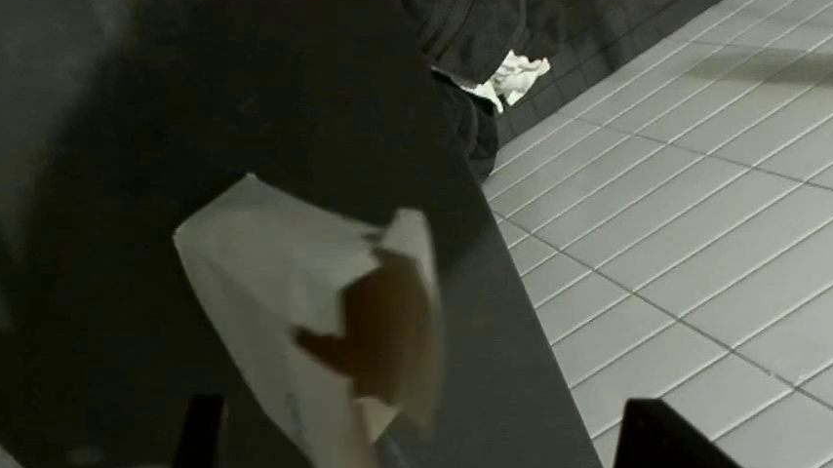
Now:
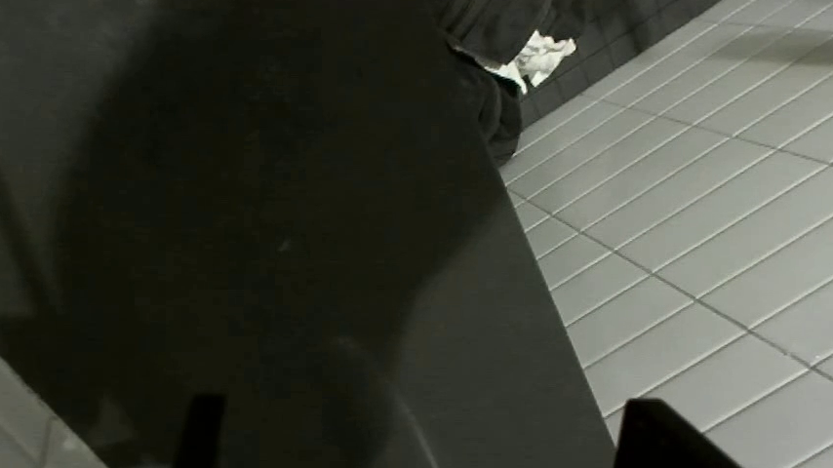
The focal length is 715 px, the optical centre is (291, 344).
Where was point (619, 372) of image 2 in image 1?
[604, 395]
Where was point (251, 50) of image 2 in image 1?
[226, 79]
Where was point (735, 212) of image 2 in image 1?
[714, 230]
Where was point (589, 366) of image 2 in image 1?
[573, 388]
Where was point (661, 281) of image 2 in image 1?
[642, 300]
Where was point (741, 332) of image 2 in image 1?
[724, 352]
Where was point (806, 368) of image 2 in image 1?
[790, 388]
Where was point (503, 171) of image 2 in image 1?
[484, 187]
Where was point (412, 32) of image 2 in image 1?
[395, 60]
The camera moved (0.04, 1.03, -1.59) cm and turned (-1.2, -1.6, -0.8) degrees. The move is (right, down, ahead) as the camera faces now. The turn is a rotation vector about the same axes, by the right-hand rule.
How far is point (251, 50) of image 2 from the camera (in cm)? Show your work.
In image 1: (226, 79)
Lens distortion: small
Corrected for the turn = (226, 79) rotated by (1.2, 1.6, 0.8) degrees = (249, 62)
Parallax in y = 62 - 50 = 12 px
Pixels from centre = 62 - 344 = -282 px
Depth = (focal length × move down - pixels from centre × move ahead) / parallax = (715 × 1.03 - (-282) × (-1.59)) / 12 = (736.45 - 448.38) / 12 = 288.07 / 12 = 24.0 cm
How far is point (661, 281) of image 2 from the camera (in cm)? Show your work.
In image 1: (642, 300)
Lens distortion: small
Corrected for the turn = (642, 300) rotated by (1.2, 1.6, 0.8) degrees = (668, 289)
Parallax in y = 289 - 281 = 8 px, too small to triangulate
Depth ≈ 82.1 cm
